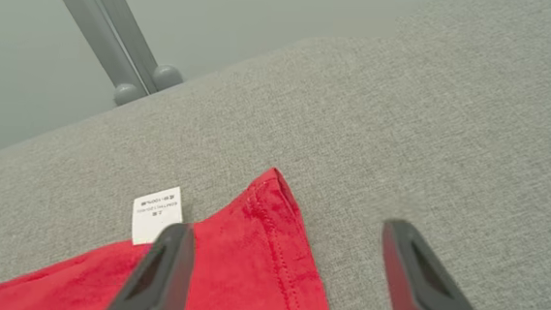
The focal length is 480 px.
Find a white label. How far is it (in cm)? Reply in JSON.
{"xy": [157, 207], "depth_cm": 25.6}
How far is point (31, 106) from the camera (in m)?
0.651
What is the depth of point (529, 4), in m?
0.332
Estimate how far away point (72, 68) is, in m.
0.634
